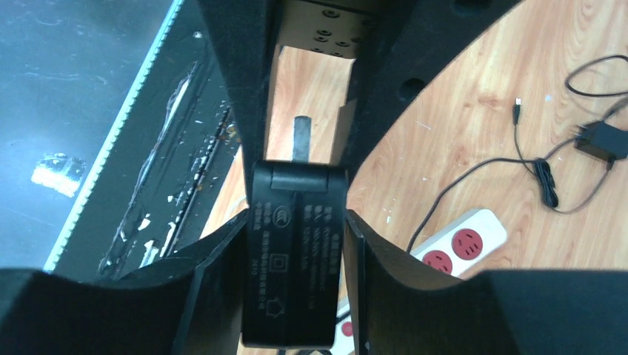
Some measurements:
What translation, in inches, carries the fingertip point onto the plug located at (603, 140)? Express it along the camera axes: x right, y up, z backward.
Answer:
[14.5, 2.5, -9.6]
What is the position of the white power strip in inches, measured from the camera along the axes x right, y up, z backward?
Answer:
[6.6, -3.4, -14.5]
